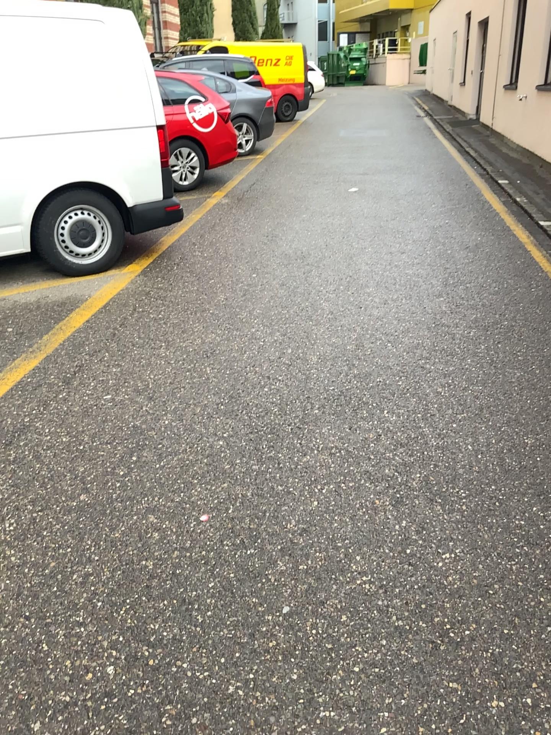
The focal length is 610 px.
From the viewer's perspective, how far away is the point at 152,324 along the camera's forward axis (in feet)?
13.0

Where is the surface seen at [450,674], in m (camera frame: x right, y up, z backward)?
(0.48, -0.86, -1.67)

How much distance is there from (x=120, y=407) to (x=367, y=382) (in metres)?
1.28

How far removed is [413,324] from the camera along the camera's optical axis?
3938 millimetres

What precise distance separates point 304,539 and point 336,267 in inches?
121

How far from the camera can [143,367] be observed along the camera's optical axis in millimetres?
3387

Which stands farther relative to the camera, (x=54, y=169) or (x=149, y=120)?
(x=149, y=120)

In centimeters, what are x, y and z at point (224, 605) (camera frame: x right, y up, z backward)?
(-16, -76, -188)

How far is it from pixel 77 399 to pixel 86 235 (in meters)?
2.03

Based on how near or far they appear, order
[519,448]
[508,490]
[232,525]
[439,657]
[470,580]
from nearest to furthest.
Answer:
1. [439,657]
2. [470,580]
3. [232,525]
4. [508,490]
5. [519,448]

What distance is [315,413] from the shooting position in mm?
2938

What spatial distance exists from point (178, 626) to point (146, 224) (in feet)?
12.4

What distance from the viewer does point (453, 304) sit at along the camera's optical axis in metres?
4.22

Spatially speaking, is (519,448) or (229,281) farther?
(229,281)

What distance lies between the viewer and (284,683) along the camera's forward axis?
1.65 m

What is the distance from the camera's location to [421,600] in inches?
74.7

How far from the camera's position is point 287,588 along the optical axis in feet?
6.37

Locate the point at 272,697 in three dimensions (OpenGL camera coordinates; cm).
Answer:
(0, -90, -162)

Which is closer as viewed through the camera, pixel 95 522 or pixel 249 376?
pixel 95 522

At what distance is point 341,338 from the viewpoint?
3.74 m

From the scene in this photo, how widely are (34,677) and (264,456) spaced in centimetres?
122

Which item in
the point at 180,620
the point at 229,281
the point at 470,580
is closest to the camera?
the point at 180,620

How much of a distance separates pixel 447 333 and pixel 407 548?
6.51ft
